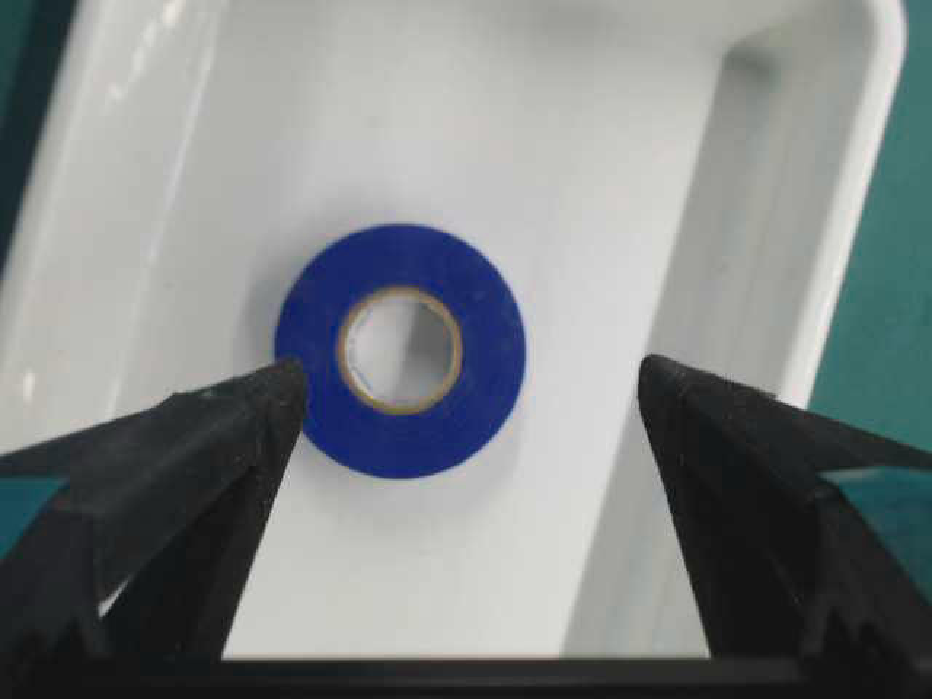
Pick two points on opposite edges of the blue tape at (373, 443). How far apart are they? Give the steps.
Physical size: about 7.5 cm
Edge pixels: (359, 232), (448, 467)
Apparent size = sqrt((448 - 359)^2 + (467 - 232)^2) = 251 px
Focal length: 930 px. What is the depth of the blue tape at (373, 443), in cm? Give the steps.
Depth = focal length * physical size / apparent size = 930 * 7.5 / 251 = 27.8 cm
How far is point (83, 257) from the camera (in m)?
0.280
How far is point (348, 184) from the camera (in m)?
0.301
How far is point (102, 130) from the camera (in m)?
0.275
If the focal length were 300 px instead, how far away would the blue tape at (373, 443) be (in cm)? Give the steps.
Depth = focal length * physical size / apparent size = 300 * 7.5 / 251 = 9.0 cm
